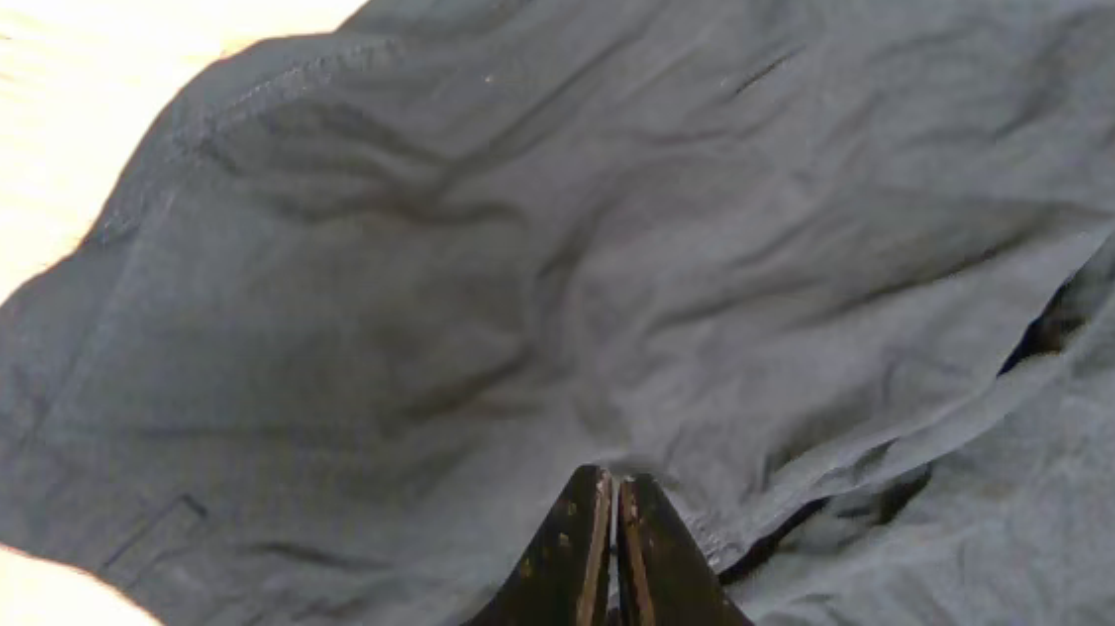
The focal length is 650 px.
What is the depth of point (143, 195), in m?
0.248
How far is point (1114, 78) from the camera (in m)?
0.292
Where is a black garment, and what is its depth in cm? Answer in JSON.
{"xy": [652, 212], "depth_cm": 27.5}
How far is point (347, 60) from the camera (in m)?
0.251
